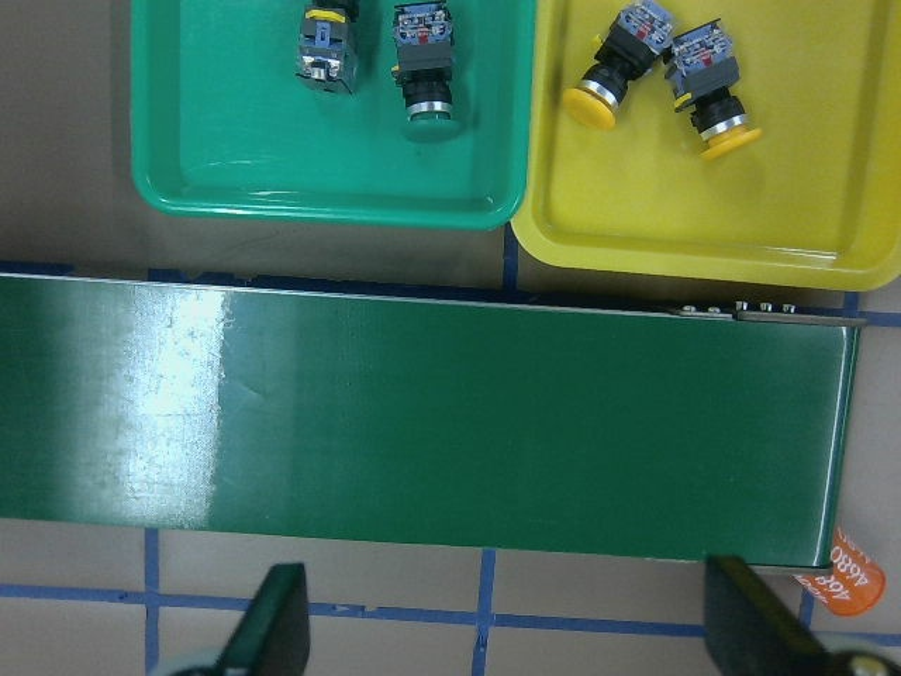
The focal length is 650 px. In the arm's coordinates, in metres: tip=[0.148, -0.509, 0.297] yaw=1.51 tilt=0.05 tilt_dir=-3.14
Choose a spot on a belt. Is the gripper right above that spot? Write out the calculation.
Belt: pixel (421, 424)
Going straight down, the gripper lands at: (476, 410)
Gap right in the picture ≈ -0.033 m
Gap up in the picture ≈ -0.007 m
Picture right, in the arm's axes = (cos(yaw), sin(yaw)) = (cos(1.51), sin(1.51)) = (0.061, 0.998)
Picture up, in the arm's axes = (-sin(yaw), cos(yaw)) = (-0.998, 0.061)
Move = gap right × picture right + gap up × picture up = -0.033 × (0.061, 0.998) + (-0.007) × (-0.998, 0.061) = (0.005, -0.033) m
New position = tip + move = (0.148, -0.509) + (0.005, -0.033) = (0.153, -0.542) m
Length of the move = √(0.005² + (-0.033)²) = 0.033 m
Lined up (within 0.02 m)? 0.033 ≥ 0.02, so no
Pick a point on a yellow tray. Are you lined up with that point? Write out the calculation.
Yellow tray: pixel (789, 211)
Going straight down, the gripper lands at: (476, 410)
Gap right in the picture ≈ 0.214 m
Gap up in the picture ≈ 0.118 m
Picture right, in the arm's axes = (cos(yaw), sin(yaw)) = (cos(1.51), sin(1.51)) = (0.061, 0.998)
Picture up, in the arm's axes = (-sin(yaw), cos(yaw)) = (-0.998, 0.061)
Move = gap right × picture right + gap up × picture up = 0.214 × (0.061, 0.998) + 0.118 × (-0.998, 0.061) = (-0.105, 0.221) m
New position = tip + move = (0.148, -0.509) + (-0.105, 0.221) = (0.043, -0.288) m
Length of the move = √((-0.105)² + 0.221²) = 0.245 m
Lined up (within 0.02 m)? 0.245 ≥ 0.02, so no
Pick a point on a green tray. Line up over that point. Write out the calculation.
Green tray: pixel (213, 171)
Going straight down, the gripper lands at: (476, 410)
Gap right in the picture ≈ -0.168 m
Gap up in the picture ≈ 0.155 m
Picture right, in the arm's axes = (cos(yaw), sin(yaw)) = (cos(1.51), sin(1.51)) = (0.061, 0.998)
Picture up, in the arm's axes = (-sin(yaw), cos(yaw)) = (-0.998, 0.061)
Move = gap right × picture right + gap up × picture up = -0.168 × (0.061, 0.998) + 0.155 × (-0.998, 0.061) = (-0.165, -0.158) m
New position = tip + move = (0.148, -0.509) + (-0.165, -0.158) = (-0.017, -0.667) m
Length of the move = √((-0.165)² + (-0.158)²) = 0.228 m
Already lined up (within 0.02 m)? 0.228 ≥ 0.02, so no
